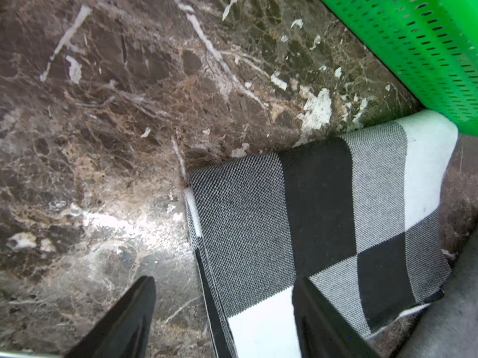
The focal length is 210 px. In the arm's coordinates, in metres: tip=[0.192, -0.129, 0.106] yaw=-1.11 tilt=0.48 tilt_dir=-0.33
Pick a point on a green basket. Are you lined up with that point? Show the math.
Green basket: pixel (425, 23)
Spot straight below the gripper: (188, 219)
Gap right in the image ≈ 0.161 m
Gap up in the image ≈ 0.138 m
Image right, in the arm's axes = (cos(yaw), sin(yaw)) = (cos(-1.11), sin(-1.11)) = (0.445, -0.896)
Image up, in the arm's axes = (-sin(yaw), cos(yaw)) = (0.896, 0.445)
Move = gap right × image right + gap up × image up = 0.161 × (0.445, -0.896) + 0.138 × (0.896, 0.445) = (0.195, -0.083) m
New position = tip + move = (0.192, -0.129) + (0.195, -0.083) = (0.387, -0.212) m
Distance to move = √(0.195² + (-0.083)²) = 0.212 m
Lined up (within 0.02 m)? 0.212 ≥ 0.02, so no
